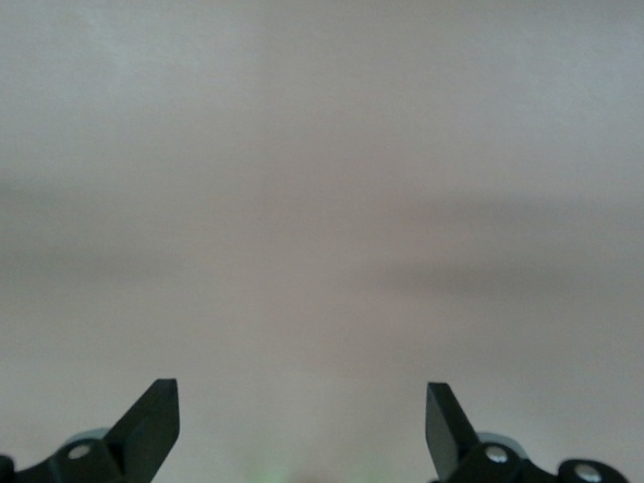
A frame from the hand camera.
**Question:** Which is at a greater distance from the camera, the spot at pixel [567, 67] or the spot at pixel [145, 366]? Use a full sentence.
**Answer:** Comparing the spot at pixel [567, 67] with the spot at pixel [145, 366], the object at greater depth is the spot at pixel [145, 366].

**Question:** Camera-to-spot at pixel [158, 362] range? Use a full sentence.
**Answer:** Seen from the camera, the spot at pixel [158, 362] lies at a depth of 61cm.

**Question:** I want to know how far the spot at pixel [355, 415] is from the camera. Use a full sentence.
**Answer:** Seen from the camera, the spot at pixel [355, 415] lies at a depth of 64cm.

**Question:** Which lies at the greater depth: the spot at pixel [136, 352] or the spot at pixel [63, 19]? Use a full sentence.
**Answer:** Measured from the camera, the farther of the spot at pixel [136, 352] and the spot at pixel [63, 19] is the spot at pixel [136, 352].

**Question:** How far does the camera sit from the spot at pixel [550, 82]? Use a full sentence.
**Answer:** The spot at pixel [550, 82] lies at roughly 48cm from the camera.

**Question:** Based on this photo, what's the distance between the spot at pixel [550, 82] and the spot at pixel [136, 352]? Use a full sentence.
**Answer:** A straight line from the spot at pixel [550, 82] to the spot at pixel [136, 352] would be 65cm long.

